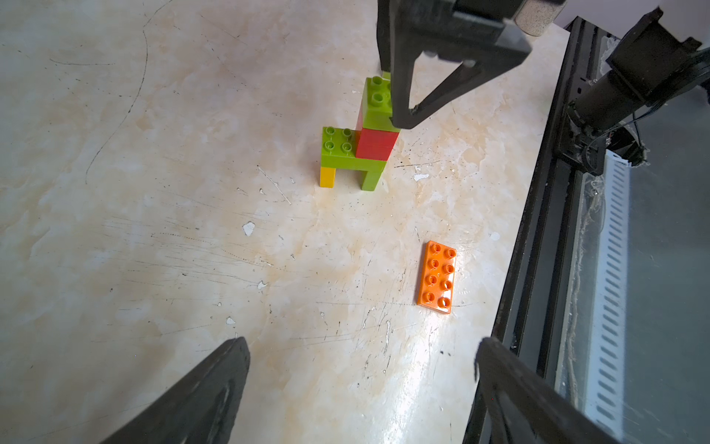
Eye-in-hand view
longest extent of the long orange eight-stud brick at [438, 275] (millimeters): 63
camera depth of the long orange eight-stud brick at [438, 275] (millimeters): 252
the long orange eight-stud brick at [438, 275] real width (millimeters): 35
